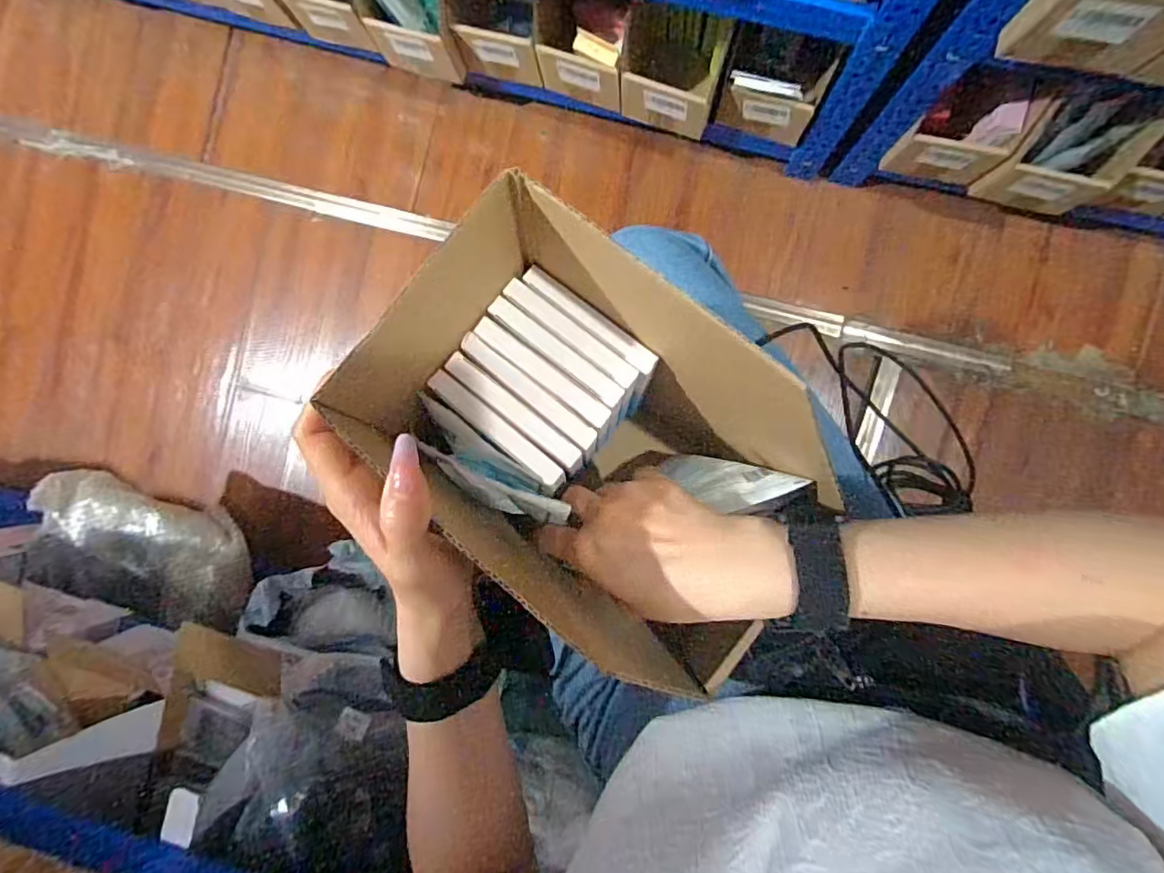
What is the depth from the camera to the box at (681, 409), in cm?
31.6
